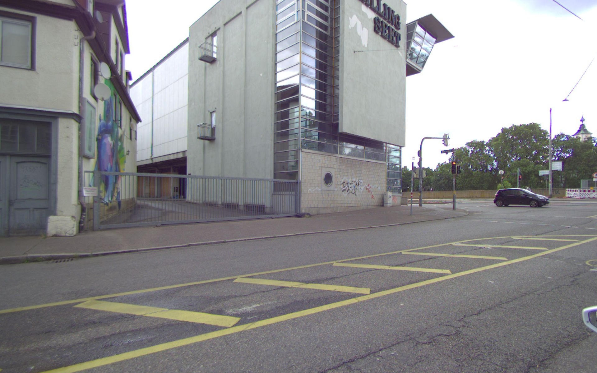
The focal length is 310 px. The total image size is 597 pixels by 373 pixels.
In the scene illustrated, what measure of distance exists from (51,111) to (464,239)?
1264cm

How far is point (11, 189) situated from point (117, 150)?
8.31 m

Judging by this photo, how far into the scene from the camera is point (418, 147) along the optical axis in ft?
86.8

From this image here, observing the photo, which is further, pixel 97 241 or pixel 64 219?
pixel 64 219

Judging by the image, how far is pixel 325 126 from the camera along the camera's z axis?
800 inches

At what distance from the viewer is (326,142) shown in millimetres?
19247

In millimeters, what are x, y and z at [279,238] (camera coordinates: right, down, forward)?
(-642, 1452, 9249)

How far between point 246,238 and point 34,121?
7.27m

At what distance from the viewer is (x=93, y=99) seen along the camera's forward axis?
1222cm

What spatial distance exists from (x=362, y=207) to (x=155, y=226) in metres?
13.6

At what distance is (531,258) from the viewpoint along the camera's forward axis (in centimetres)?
650

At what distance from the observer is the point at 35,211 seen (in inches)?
366

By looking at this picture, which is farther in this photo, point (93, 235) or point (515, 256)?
point (93, 235)

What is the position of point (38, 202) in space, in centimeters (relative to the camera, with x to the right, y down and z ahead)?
(-800, 40, 933)

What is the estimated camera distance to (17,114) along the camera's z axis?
352 inches

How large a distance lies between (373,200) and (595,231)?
1394 centimetres

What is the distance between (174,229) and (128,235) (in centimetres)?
153

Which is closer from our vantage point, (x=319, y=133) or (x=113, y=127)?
(x=113, y=127)

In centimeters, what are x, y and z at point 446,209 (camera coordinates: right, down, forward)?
(915, 124, 1926)

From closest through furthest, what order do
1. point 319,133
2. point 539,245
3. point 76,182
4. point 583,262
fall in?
point 583,262, point 539,245, point 76,182, point 319,133

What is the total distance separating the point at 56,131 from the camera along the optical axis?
9.32 meters

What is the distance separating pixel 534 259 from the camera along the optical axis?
6344mm

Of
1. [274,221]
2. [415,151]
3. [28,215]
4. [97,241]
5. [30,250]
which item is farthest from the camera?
[415,151]
